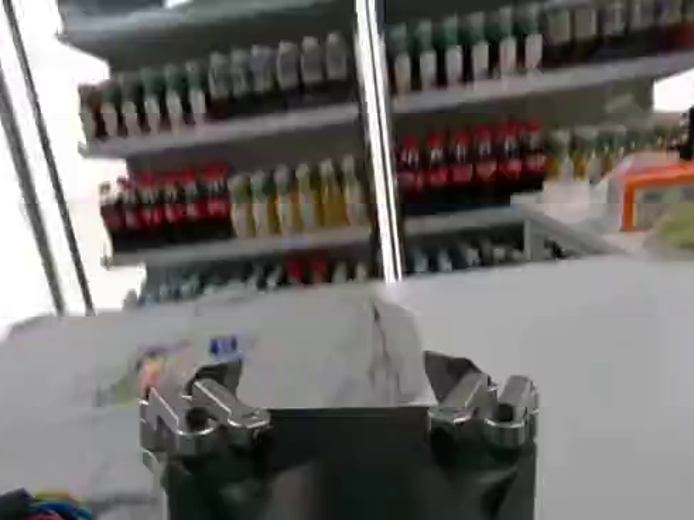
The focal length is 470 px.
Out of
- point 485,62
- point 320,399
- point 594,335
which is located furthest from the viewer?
point 485,62

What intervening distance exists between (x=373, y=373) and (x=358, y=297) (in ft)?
0.512

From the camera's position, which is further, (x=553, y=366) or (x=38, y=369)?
(x=38, y=369)

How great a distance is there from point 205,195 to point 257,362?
1.069 metres

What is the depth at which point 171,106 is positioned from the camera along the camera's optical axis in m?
1.329

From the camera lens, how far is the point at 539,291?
0.515 metres

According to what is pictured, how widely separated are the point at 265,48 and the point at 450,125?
0.570 m

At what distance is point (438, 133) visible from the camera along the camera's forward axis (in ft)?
4.380

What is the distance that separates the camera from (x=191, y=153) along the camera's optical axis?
4.639 feet

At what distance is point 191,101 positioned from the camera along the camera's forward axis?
1.327 metres

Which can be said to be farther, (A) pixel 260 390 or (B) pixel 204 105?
(B) pixel 204 105

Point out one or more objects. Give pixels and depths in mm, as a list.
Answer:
- shirt (291, 353): 434 mm

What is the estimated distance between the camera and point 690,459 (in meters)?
0.284

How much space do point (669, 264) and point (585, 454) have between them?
36.2 centimetres

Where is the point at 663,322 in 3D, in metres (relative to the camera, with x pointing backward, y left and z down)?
(-0.433, -0.286, 0.057)

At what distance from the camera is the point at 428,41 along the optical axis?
1.224 meters

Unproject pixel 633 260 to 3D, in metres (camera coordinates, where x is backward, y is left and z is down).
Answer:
(-0.570, -0.341, 0.001)

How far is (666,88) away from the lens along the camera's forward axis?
4.446 ft
